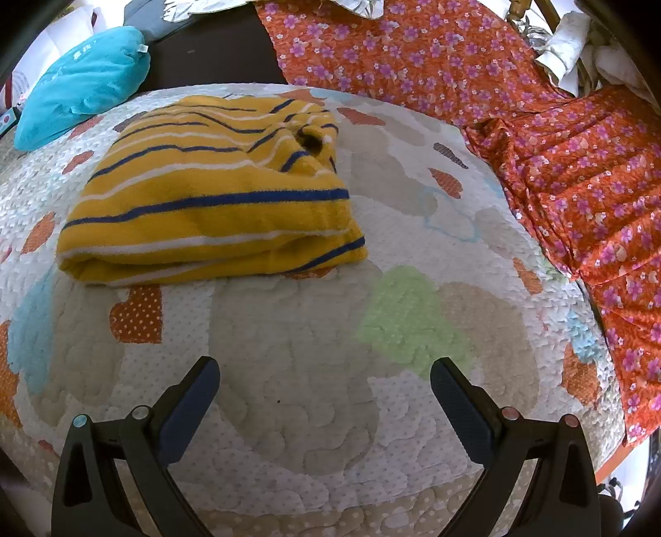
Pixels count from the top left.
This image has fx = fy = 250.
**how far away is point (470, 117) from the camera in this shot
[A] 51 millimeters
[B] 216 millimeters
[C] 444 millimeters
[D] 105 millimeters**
C

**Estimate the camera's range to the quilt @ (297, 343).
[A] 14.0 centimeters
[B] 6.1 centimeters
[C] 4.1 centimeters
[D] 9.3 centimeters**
A

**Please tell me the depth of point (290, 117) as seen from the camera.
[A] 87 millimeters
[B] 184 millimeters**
B

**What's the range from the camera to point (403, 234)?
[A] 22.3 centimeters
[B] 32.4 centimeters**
A

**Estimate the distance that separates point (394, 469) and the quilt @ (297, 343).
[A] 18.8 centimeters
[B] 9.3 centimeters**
B

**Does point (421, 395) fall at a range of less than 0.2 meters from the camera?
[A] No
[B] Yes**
B

